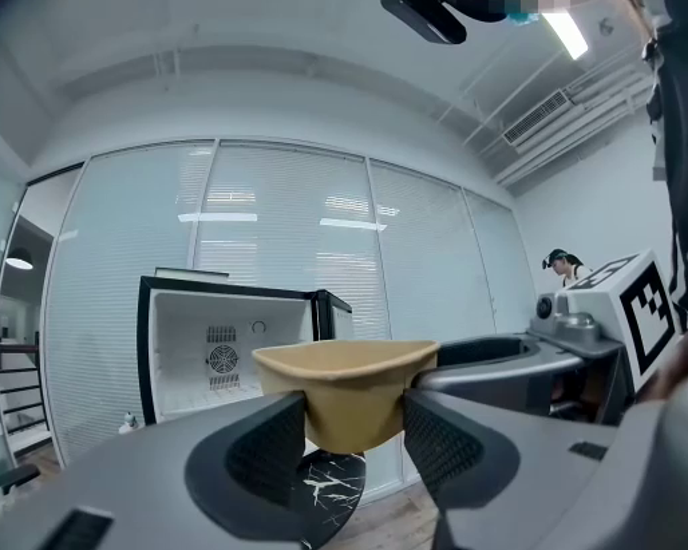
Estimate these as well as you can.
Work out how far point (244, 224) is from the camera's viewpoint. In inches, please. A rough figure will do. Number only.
43
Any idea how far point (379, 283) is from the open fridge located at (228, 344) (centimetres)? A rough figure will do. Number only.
91
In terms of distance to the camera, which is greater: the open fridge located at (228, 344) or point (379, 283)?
point (379, 283)
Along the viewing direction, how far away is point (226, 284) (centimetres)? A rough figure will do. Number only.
41
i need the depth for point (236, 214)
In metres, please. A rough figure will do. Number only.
1.08
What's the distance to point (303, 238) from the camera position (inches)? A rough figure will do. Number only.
46
